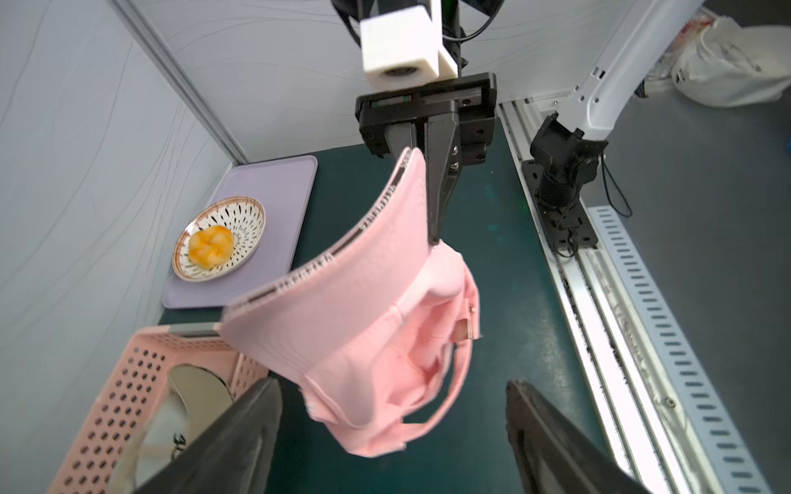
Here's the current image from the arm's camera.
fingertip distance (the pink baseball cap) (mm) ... 54
